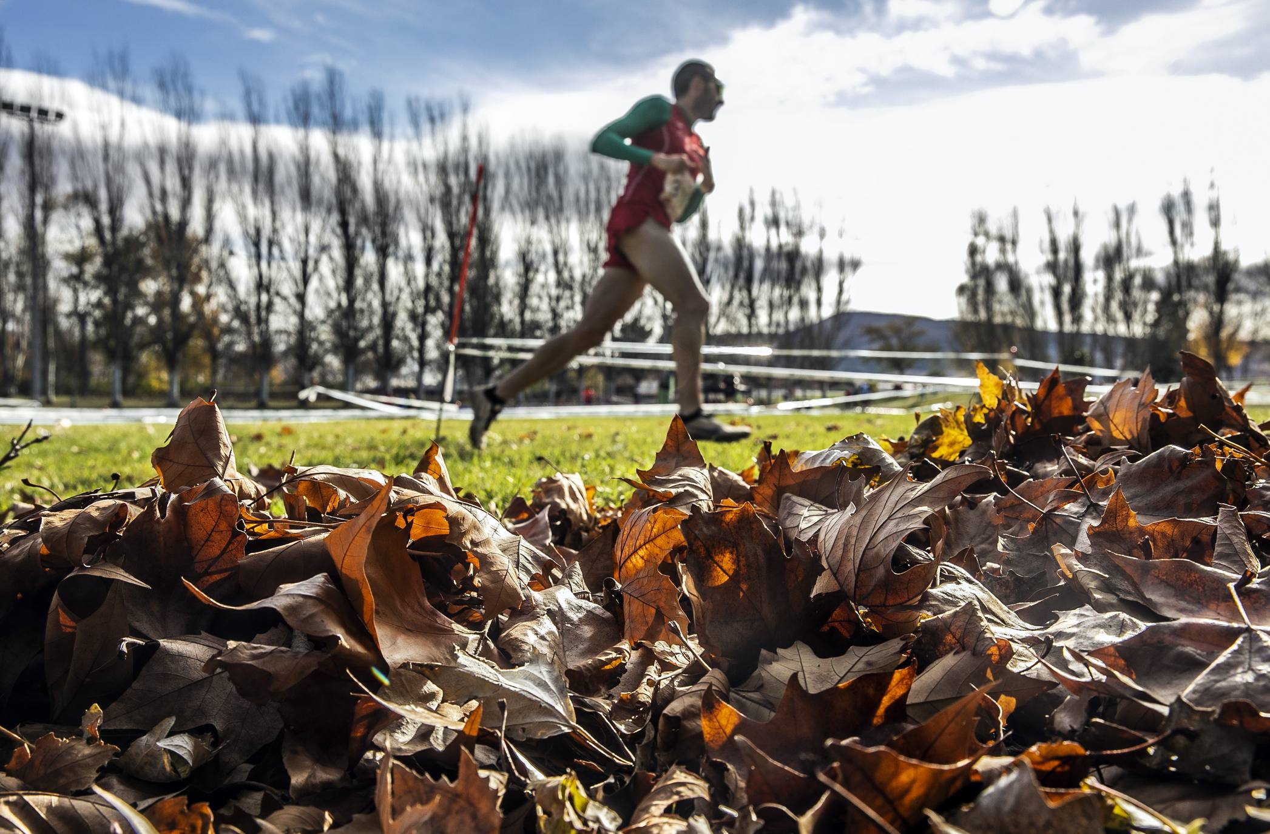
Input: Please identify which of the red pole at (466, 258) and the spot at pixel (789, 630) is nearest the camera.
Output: spot at pixel (789, 630)
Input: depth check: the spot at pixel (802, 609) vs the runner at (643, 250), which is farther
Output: runner at (643, 250)
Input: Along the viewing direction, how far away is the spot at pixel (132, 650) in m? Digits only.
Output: 1.29
